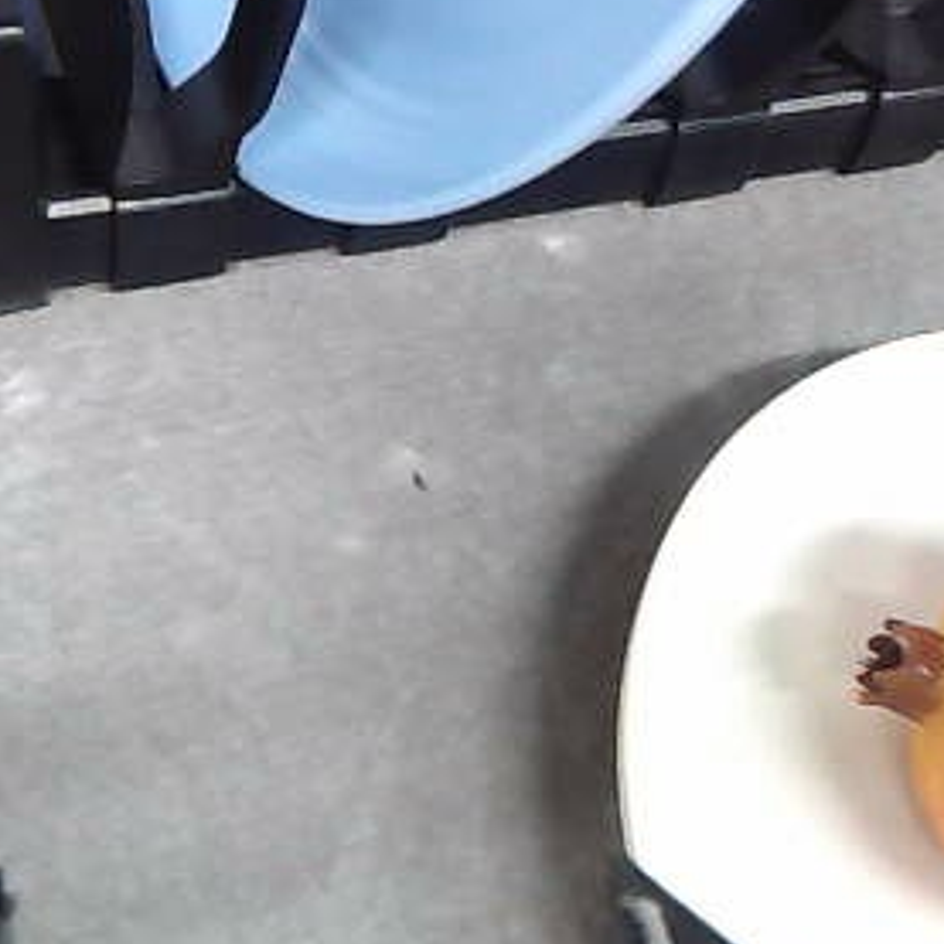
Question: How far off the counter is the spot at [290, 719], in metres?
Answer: Its height is 0.000 meters.

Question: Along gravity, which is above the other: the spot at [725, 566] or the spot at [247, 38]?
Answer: The spot at [247, 38] is higher.

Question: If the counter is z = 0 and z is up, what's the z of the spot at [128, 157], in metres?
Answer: It's 0.027 meters up.

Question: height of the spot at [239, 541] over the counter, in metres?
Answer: Its height is 0.000 meters.

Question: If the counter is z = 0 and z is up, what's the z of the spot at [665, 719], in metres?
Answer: Its height is 0.016 meters.

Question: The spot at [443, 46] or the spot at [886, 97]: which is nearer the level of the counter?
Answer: The spot at [886, 97] is lower.

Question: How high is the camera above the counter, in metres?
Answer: The camera is at 0.272 meters.

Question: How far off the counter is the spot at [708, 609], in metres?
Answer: It's 0.015 meters up.

